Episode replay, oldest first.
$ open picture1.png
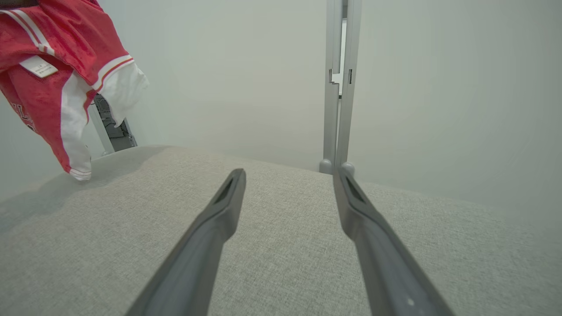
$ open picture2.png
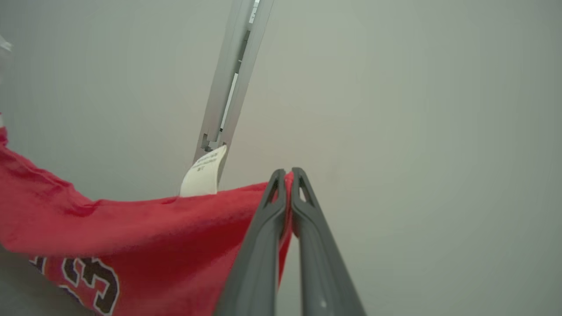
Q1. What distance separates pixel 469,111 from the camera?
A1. ~368 millimetres.

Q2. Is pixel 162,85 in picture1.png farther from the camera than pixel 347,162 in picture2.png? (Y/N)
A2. Y.

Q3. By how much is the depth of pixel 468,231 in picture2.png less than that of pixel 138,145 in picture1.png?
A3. 722 millimetres.

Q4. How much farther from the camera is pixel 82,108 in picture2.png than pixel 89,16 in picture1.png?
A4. 236 millimetres.

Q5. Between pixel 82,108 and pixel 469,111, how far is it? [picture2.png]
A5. ~876 millimetres.

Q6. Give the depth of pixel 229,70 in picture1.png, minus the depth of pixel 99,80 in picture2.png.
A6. 168 millimetres.

